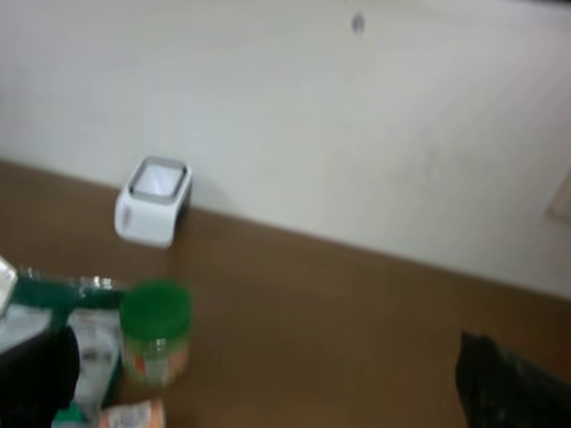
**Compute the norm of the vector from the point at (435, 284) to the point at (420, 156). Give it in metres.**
About 0.205 m.

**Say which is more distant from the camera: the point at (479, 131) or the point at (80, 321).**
The farther one is the point at (479, 131).

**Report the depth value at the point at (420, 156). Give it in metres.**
Depth: 0.591 m.

